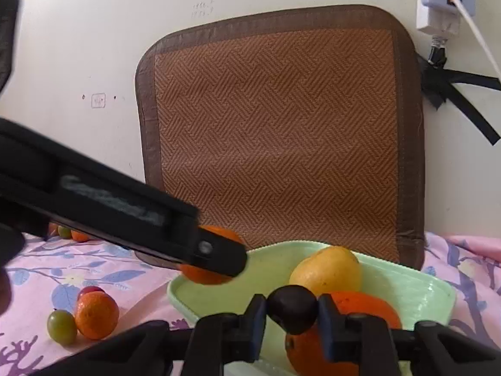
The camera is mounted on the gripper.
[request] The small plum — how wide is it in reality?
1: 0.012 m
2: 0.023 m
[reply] 2
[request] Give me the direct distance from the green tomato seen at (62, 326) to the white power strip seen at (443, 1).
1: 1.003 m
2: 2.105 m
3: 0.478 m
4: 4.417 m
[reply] 3
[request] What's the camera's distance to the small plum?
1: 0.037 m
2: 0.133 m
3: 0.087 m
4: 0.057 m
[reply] 2
